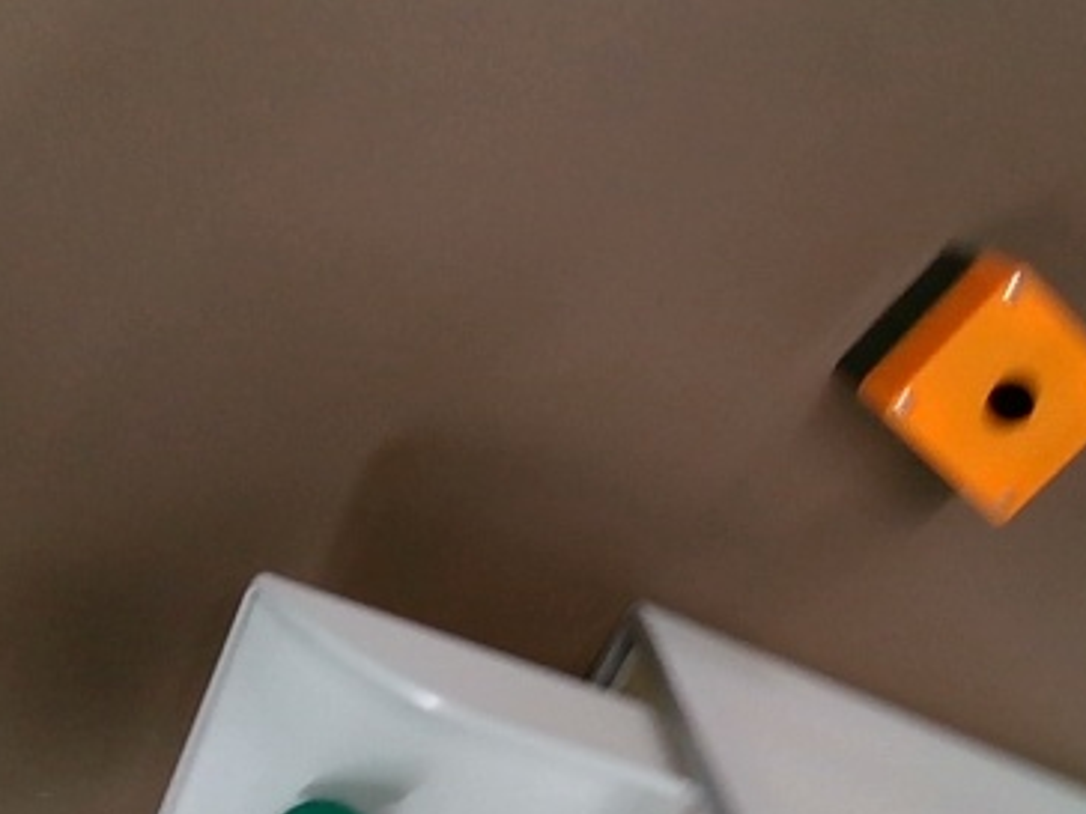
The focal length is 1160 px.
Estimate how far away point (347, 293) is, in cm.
47.1
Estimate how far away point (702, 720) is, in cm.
44.3
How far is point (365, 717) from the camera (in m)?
0.471
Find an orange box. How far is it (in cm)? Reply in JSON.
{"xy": [980, 368], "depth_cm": 44.8}
